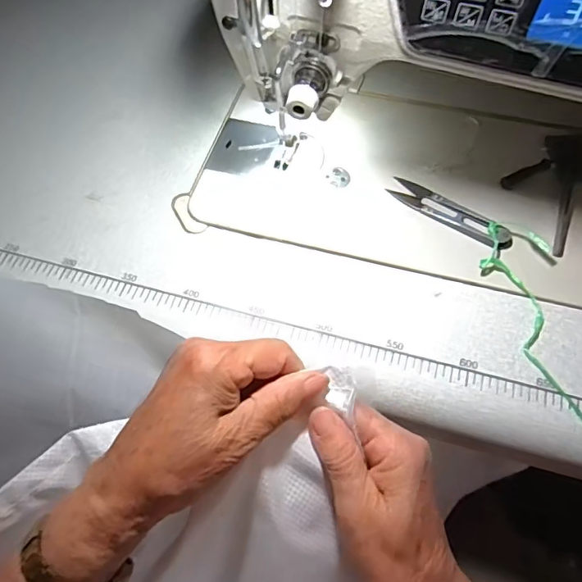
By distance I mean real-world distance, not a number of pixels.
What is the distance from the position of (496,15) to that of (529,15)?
0.015 meters

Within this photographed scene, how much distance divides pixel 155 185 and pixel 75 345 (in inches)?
5.82

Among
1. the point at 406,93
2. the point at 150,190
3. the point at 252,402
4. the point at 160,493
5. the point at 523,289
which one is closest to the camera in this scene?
the point at 160,493

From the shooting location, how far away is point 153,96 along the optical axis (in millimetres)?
470

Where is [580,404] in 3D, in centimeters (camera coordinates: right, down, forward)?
(18.6, 7.3, 32.2)

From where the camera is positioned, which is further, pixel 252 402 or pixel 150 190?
pixel 150 190

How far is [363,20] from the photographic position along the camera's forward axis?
26.7cm

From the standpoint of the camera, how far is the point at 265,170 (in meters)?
0.422

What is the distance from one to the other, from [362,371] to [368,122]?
0.227m

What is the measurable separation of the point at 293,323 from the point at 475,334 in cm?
12.6

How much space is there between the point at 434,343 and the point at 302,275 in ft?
0.346

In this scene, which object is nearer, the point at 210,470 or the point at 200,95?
the point at 210,470

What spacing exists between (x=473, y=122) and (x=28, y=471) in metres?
0.422

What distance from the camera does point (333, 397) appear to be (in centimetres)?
27.4

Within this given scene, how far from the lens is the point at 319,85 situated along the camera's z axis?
299 mm

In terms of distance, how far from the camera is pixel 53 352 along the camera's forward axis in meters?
0.352

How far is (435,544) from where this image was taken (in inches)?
9.97

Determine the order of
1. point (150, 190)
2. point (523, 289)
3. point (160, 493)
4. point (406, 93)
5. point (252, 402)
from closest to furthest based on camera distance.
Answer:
point (160, 493), point (252, 402), point (523, 289), point (150, 190), point (406, 93)

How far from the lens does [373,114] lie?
445 millimetres

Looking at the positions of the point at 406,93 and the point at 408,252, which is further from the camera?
the point at 406,93

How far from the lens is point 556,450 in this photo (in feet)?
1.054

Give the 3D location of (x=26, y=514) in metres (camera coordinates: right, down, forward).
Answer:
(-0.145, 0.123, 0.275)

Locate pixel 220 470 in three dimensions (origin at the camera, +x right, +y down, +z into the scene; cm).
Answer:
(-3.4, 8.6, 23.9)
